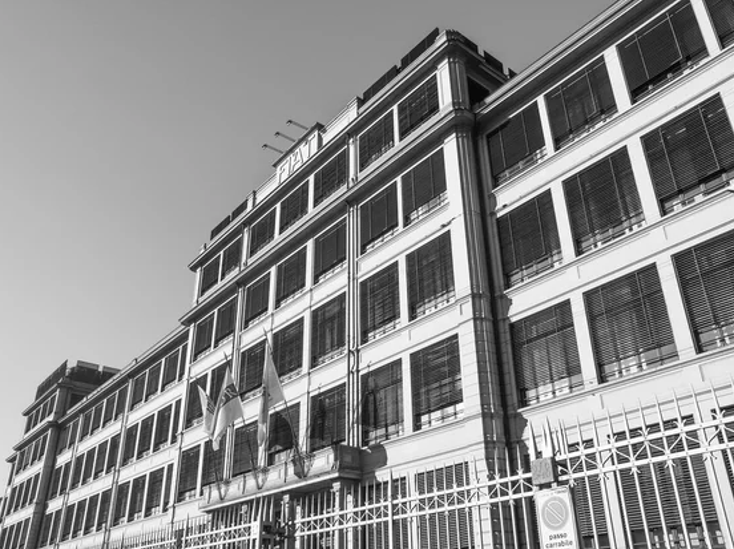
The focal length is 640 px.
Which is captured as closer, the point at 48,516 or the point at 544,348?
the point at 544,348

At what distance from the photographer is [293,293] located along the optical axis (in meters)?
27.8

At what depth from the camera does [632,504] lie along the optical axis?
13.9 meters

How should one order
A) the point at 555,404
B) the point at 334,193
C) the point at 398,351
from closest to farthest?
the point at 555,404, the point at 398,351, the point at 334,193

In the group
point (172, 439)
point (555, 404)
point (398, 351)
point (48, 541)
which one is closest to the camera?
point (555, 404)

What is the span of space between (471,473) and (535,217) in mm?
7585

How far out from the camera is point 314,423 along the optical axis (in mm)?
23497

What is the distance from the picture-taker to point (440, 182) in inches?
852

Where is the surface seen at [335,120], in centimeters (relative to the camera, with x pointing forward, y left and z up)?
(2818, 137, 676)

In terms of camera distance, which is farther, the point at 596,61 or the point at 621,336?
the point at 596,61

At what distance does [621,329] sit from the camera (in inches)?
625

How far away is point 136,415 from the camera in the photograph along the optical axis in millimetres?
40605

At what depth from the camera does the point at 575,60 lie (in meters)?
19.2

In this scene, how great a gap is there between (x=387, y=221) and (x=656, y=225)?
1011 centimetres

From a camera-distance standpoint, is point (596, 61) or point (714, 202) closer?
point (714, 202)

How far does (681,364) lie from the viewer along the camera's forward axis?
14.4 meters

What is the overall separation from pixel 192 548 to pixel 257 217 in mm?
20755

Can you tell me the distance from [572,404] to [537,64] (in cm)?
1043

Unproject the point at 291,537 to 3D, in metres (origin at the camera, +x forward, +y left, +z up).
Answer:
(11.96, 1.40, -4.90)

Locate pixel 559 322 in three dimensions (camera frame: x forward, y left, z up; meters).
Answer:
(17.38, -5.20, -1.30)

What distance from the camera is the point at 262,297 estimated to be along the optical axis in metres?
30.1

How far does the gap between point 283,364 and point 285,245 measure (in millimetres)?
5460

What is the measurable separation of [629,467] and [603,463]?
1.18 feet
